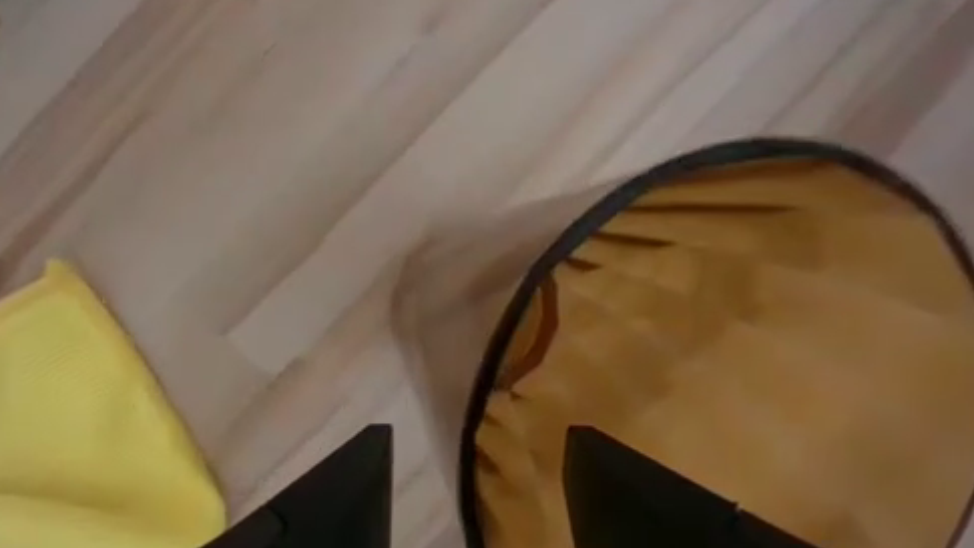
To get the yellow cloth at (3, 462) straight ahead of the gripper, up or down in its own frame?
The gripper should go down.
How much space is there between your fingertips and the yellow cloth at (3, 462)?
Close to 191 mm.
